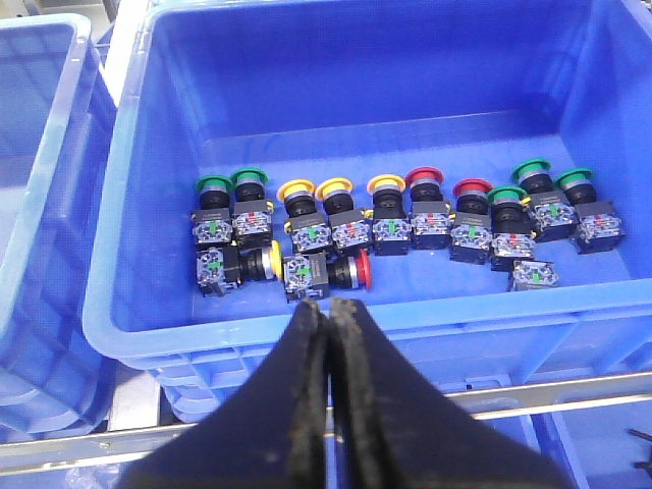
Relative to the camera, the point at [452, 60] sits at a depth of 0.515 meters.
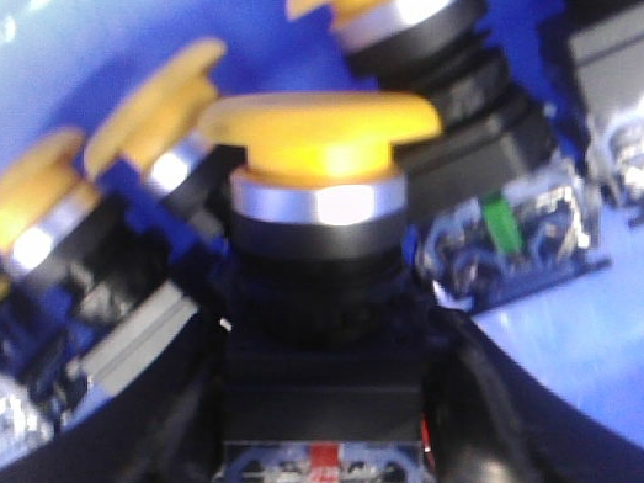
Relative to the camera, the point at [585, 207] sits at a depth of 0.117 meters.
